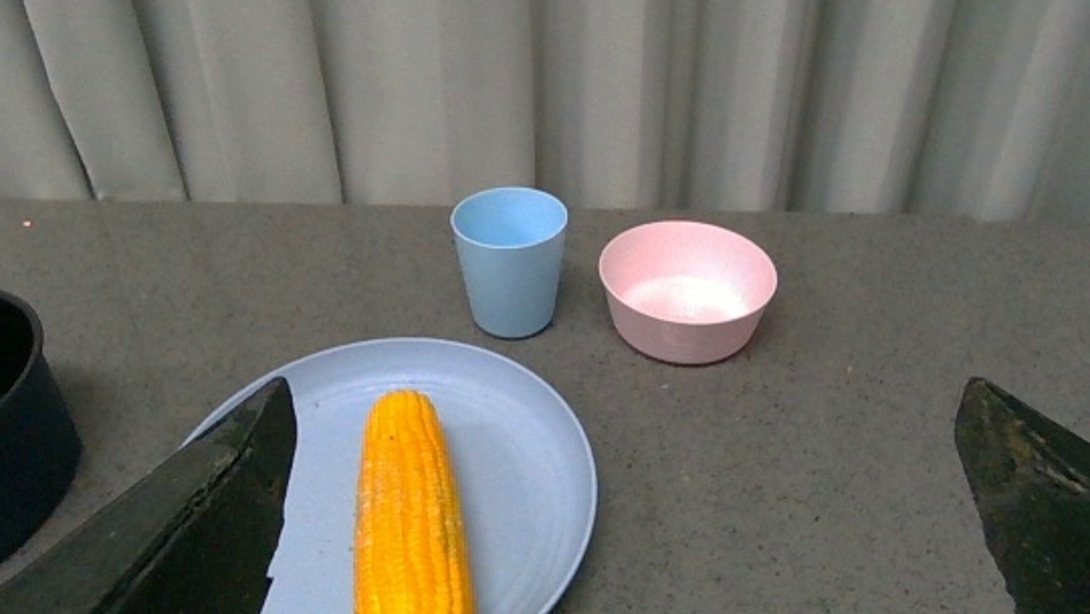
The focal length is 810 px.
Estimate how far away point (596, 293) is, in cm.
60.3
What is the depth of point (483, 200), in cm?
56.1
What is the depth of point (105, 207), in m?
0.723
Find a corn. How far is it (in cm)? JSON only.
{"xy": [414, 602], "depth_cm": 32.7}
